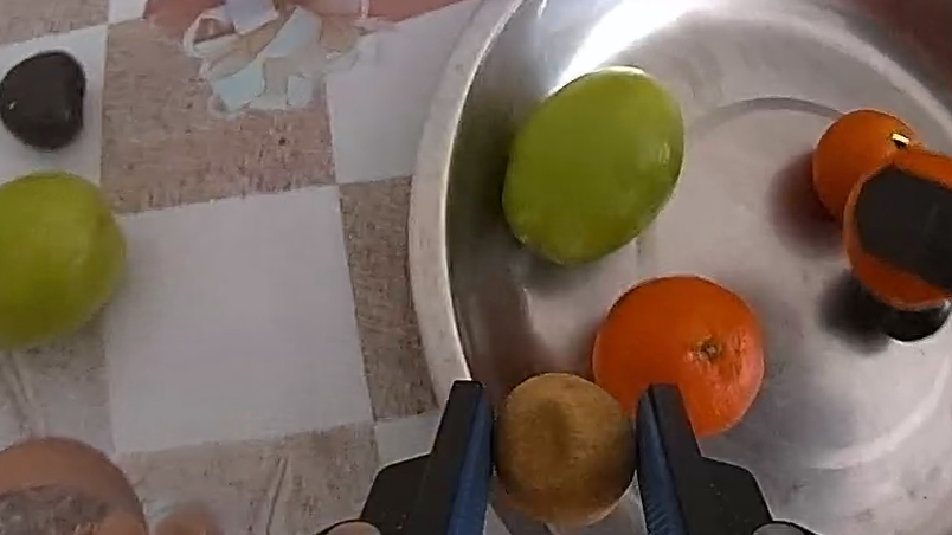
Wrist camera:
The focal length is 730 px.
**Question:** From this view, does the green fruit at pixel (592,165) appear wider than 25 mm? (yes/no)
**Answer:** yes

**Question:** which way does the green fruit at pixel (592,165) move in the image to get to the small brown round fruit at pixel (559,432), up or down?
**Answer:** down

